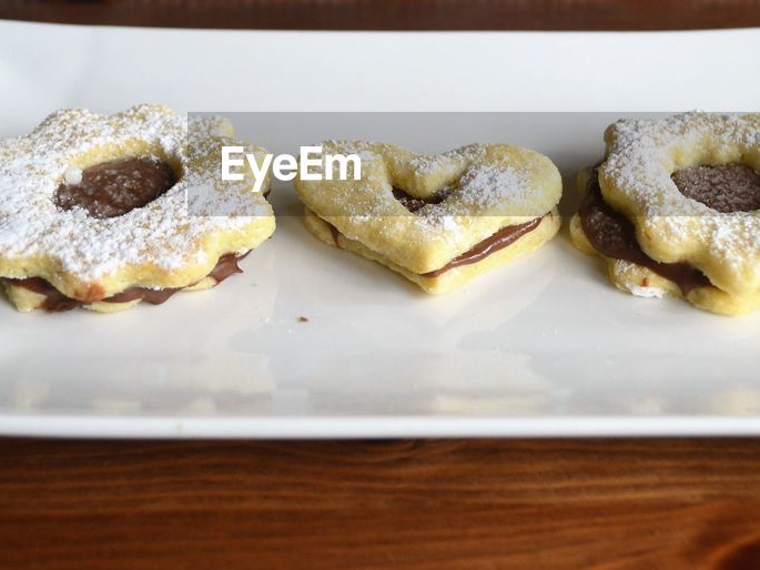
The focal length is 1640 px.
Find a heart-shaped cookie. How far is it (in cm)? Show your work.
Pixel: (436, 210)
Edges: (305, 206), (556, 210)
Span in the image = √((556 - 305)² + (210 - 206)²) = 251 px
Actual span ≈ 5.8 cm
Distance from the camera = focal length · actual span / span in the image = 1640 · 5.8 / 251 = 37.9 cm
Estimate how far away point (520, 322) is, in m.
0.363
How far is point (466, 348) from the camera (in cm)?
35.5
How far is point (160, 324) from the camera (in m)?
0.360
